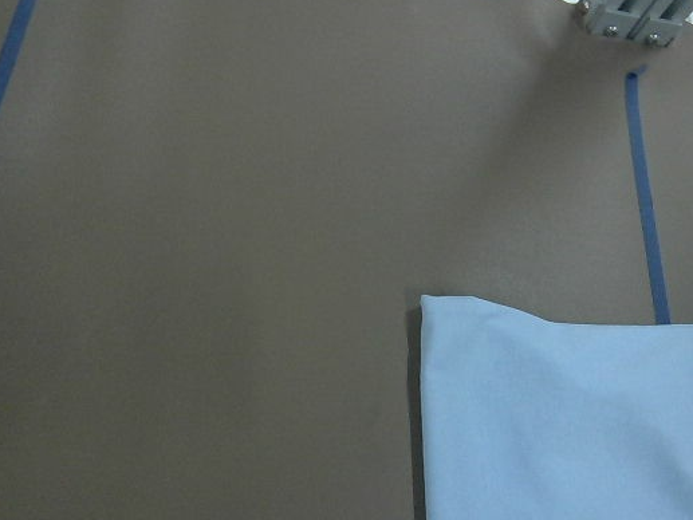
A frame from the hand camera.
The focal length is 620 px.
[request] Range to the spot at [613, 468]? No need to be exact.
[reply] 13 inches.
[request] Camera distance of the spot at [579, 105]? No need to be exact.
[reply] 17 inches.
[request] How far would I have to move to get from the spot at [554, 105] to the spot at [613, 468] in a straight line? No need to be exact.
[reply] 9 inches.
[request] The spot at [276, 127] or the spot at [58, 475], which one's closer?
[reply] The spot at [58, 475].
